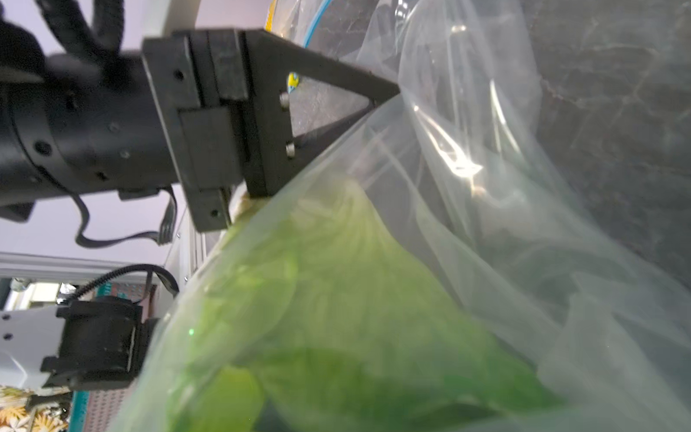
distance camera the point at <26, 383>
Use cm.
Maybe 26.1cm.

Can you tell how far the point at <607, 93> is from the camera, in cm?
Approximately 9.9cm.

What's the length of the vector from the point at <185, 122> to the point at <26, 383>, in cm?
Looks like 34.2cm.

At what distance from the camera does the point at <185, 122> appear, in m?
The point at <185, 122> sits about 0.096m away.

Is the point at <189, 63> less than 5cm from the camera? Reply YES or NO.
NO

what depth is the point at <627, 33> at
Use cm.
The point at <627, 33> sits about 9.7cm away.

